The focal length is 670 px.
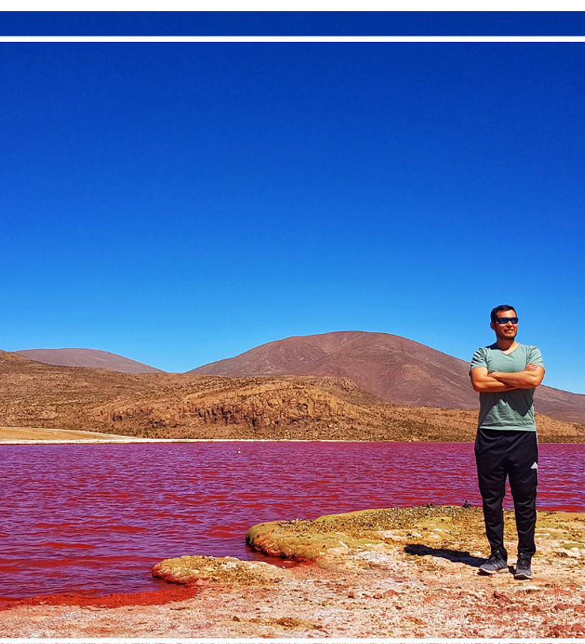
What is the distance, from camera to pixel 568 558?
5847 millimetres

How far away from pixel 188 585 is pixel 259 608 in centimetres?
121

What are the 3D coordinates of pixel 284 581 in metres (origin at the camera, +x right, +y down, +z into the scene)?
(-0.07, 2.16, 5.51)

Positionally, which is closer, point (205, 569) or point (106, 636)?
point (106, 636)

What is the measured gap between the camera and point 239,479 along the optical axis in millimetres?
16715

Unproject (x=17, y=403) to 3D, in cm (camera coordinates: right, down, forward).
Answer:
(-2641, 789, 6382)

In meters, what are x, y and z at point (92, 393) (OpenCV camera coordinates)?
(-22.04, 7.89, 73.12)

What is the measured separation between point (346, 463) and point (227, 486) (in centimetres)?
1038

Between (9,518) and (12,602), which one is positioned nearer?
(12,602)

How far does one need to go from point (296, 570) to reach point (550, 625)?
2499mm

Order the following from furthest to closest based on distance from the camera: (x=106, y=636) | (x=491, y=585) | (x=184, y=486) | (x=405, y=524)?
1. (x=184, y=486)
2. (x=405, y=524)
3. (x=491, y=585)
4. (x=106, y=636)

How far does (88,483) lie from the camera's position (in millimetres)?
15720

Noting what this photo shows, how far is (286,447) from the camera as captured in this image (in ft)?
125

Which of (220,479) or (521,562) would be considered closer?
(521,562)

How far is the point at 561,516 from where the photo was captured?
824 cm

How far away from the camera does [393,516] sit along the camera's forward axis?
8224 mm

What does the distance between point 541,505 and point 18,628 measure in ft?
31.3

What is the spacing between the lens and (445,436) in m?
54.3

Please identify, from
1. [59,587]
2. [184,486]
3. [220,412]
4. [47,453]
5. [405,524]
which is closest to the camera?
[59,587]

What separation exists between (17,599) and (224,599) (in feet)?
5.84

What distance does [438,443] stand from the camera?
47.9m

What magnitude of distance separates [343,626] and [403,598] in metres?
0.68

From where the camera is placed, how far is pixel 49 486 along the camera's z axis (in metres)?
14.8
